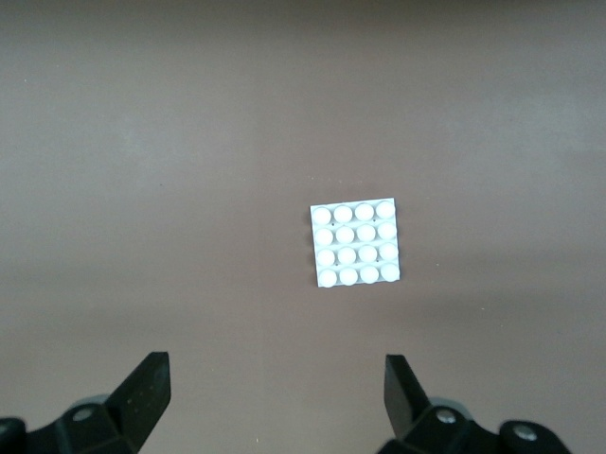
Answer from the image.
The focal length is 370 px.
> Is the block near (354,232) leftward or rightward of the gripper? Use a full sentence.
From the hand's current position, the block near (354,232) is to the right.
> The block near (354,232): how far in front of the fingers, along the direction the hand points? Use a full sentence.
Counting only the direction the gripper points, the block near (354,232) is ahead of the jaw tips by 15.7 inches.
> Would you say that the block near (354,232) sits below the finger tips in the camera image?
No.
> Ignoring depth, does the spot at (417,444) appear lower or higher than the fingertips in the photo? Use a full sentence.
The spot at (417,444) is lower in the photo.
